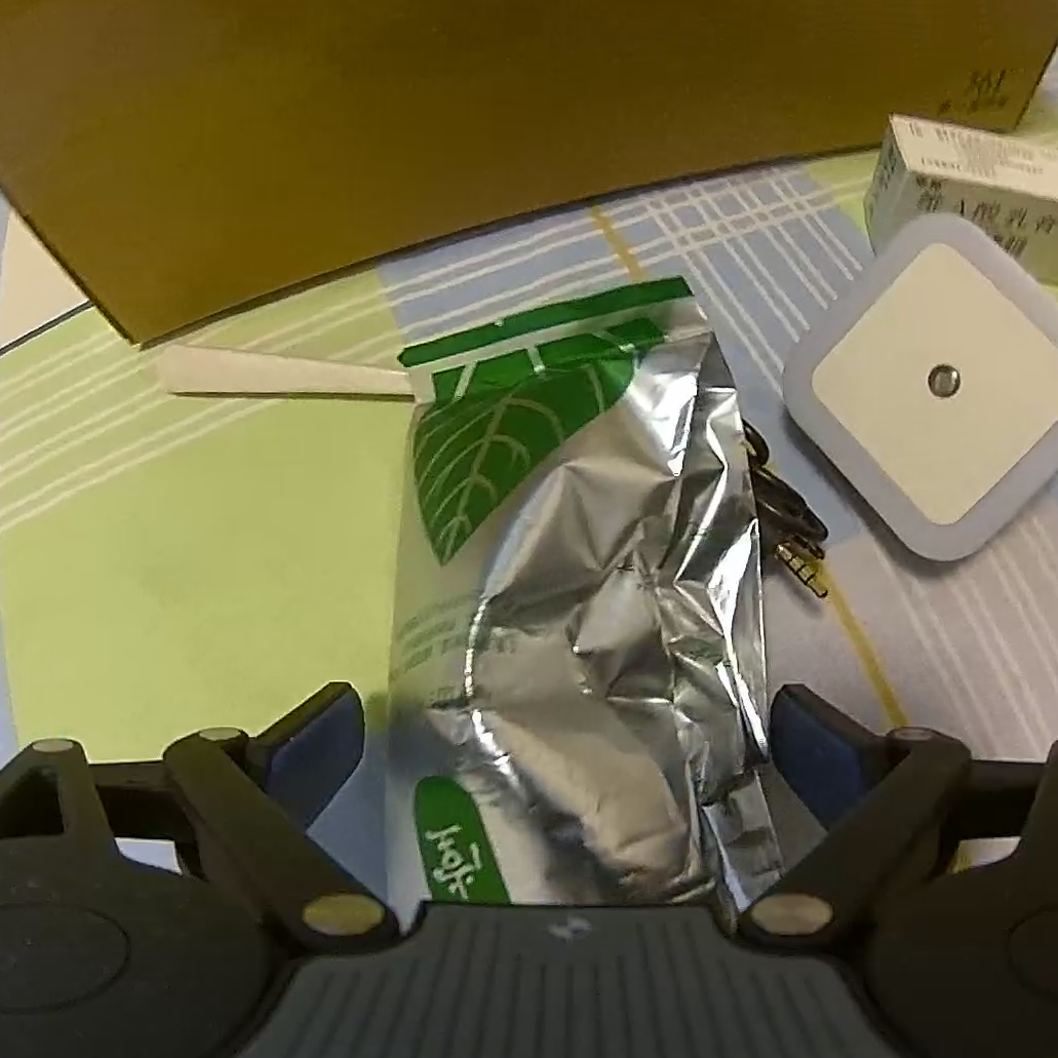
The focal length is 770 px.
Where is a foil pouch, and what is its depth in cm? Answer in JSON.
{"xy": [575, 644], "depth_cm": 12.8}
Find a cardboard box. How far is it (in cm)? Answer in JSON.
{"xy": [233, 79], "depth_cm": 14.0}
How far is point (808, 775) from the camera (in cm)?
11.5
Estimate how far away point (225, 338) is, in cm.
21.2
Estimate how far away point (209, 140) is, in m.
0.153
